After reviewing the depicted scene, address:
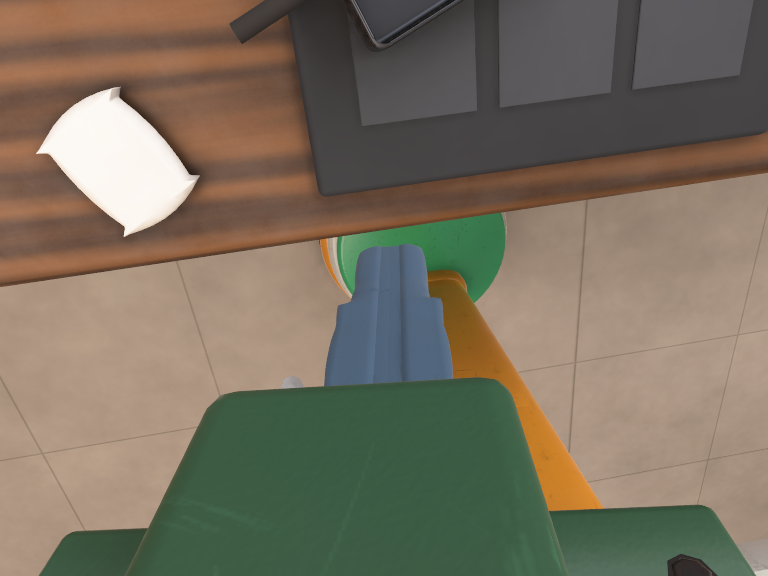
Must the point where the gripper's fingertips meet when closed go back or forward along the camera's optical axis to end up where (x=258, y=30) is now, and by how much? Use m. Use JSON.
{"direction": "forward", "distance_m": 0.116}

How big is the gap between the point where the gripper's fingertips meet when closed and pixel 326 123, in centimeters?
21.5

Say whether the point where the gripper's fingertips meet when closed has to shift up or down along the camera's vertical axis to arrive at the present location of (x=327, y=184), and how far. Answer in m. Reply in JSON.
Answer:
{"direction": "up", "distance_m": 0.070}

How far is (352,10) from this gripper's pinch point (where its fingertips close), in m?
0.199

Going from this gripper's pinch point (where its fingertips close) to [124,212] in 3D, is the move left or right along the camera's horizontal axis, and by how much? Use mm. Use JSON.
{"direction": "left", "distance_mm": 187}

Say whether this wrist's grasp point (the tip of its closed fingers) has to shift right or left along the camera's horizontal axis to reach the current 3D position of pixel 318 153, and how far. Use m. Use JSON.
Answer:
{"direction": "left", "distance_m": 0.050}

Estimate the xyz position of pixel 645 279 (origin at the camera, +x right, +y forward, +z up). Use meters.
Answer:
(0.708, 1.349, 0.023)

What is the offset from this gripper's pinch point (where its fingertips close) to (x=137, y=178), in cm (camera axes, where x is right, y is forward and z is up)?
(-17.3, 17.5, 6.9)

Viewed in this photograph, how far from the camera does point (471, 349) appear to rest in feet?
2.542

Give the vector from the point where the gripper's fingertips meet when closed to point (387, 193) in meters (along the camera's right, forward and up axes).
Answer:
(0.000, 0.220, 0.067)

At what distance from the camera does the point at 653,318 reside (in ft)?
4.622

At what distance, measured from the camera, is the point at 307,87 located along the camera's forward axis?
0.338 meters

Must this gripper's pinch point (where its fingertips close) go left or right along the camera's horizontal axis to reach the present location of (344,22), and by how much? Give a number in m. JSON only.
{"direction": "left", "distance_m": 0.029}

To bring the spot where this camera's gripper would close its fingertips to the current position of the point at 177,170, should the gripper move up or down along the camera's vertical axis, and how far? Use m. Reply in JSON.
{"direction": "up", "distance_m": 0.075}

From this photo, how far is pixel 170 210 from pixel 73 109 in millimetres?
85

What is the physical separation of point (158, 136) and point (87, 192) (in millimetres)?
64

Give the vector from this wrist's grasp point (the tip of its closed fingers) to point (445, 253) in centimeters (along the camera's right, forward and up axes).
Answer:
(12.3, 85.3, 6.4)

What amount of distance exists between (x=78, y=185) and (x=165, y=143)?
67 mm

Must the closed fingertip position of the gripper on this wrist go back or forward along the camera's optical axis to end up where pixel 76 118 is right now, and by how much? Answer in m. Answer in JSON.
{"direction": "forward", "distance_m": 0.155}

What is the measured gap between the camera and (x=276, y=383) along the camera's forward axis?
1.343 metres
